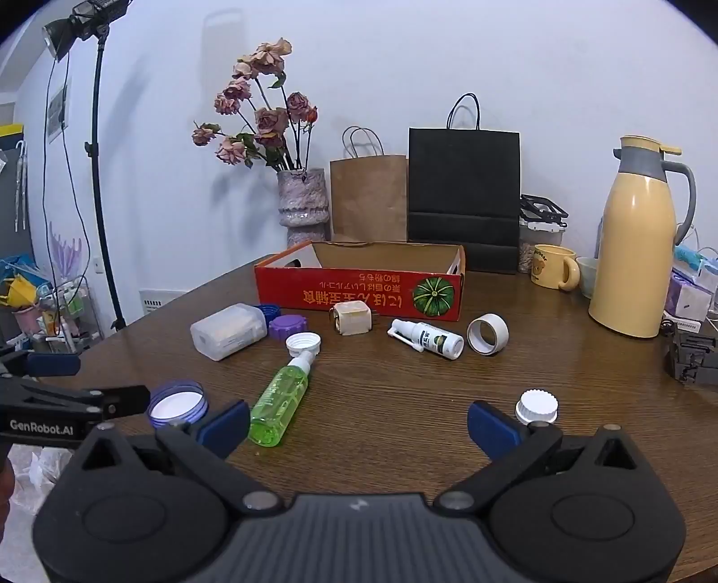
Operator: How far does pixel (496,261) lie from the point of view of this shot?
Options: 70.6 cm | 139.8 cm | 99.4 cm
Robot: 70.6 cm
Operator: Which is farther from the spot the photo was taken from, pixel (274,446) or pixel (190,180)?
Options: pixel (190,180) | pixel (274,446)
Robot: pixel (190,180)
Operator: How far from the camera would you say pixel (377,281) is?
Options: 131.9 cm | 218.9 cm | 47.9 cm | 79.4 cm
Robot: 47.9 cm
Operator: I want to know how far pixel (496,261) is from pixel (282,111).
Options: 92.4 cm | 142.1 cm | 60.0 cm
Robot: 60.0 cm
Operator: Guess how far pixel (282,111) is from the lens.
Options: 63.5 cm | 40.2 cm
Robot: 63.5 cm
